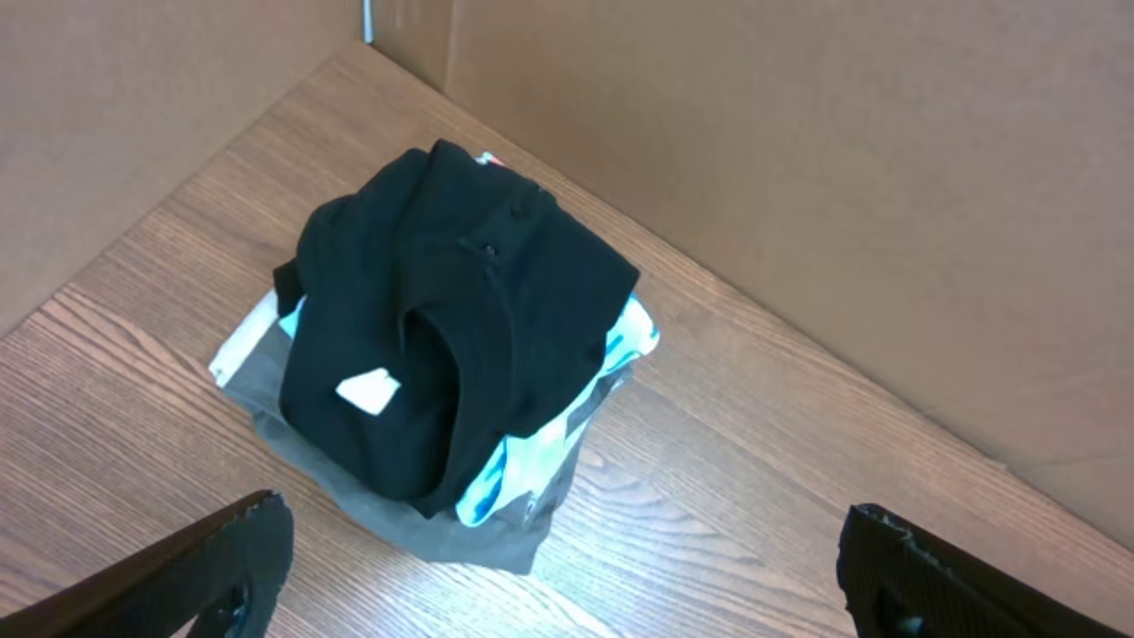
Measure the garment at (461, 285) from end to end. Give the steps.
Real span ≈ 22.2 cm
Edge pixels: (321, 449), (543, 191)
Span in the image = sqrt((543 - 321)^2 + (449 - 191)^2) = 340 px
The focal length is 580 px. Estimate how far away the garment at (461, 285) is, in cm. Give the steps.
Distance = focal length * real span / span in the image = 580 * 22.2 / 340 = 37.9 cm
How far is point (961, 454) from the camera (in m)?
0.673
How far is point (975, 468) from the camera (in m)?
0.671
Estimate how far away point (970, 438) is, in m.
0.682
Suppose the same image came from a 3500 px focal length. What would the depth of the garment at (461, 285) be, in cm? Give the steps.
Distance = focal length * real span / span in the image = 3500 * 22.2 / 340 = 228.5 cm
